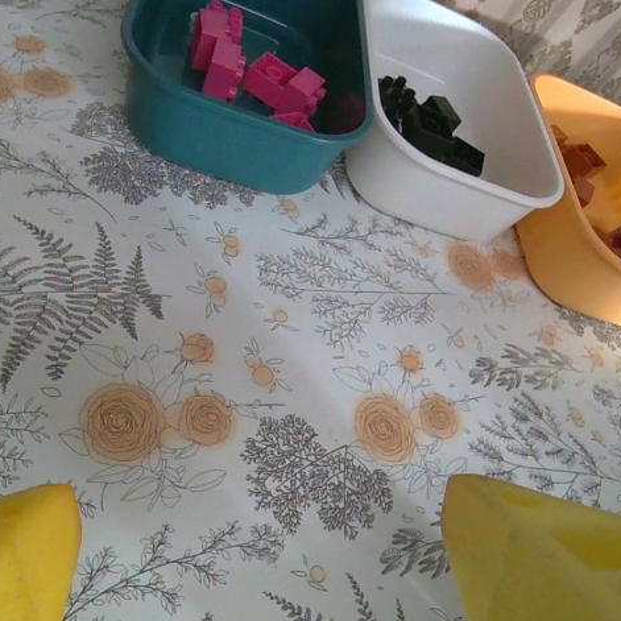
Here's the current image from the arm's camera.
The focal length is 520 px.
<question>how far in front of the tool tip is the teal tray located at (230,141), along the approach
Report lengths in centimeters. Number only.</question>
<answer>25.5</answer>
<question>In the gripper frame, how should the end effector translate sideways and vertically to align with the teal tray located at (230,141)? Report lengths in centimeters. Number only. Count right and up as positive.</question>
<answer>[-1.5, 3.2]</answer>
